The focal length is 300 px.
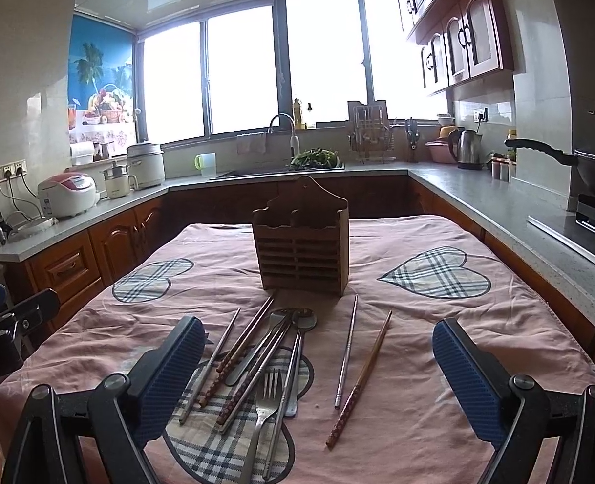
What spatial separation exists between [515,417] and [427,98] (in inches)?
95.97

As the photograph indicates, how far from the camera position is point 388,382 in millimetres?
289

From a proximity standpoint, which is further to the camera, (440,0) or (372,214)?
(372,214)

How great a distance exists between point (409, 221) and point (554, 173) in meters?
0.52

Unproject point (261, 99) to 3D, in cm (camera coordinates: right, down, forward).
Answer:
(-30.0, -113.4, 221.0)

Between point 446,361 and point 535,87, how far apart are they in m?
1.07

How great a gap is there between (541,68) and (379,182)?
3.386 feet

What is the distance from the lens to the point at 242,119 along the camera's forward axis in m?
2.28

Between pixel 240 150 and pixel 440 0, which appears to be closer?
pixel 440 0

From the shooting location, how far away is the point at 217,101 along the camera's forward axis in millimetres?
2258

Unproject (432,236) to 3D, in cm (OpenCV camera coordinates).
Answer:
(31.9, -1.1, 66.5)

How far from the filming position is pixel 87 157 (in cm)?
160.1

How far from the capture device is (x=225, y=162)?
219.2cm

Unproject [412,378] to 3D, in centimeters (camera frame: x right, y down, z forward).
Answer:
(12.1, 14.8, 28.4)

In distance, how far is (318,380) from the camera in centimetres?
30.9

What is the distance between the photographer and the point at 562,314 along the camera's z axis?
31.9 centimetres

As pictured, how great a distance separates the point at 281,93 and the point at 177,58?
41.26 inches

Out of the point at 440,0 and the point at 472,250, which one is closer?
the point at 472,250

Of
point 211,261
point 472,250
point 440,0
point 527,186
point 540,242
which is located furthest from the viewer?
point 440,0

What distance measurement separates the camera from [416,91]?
6.448ft

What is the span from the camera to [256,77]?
2155 mm

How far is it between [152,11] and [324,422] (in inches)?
113.79

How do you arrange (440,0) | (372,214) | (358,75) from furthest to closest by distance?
(358,75) → (372,214) → (440,0)
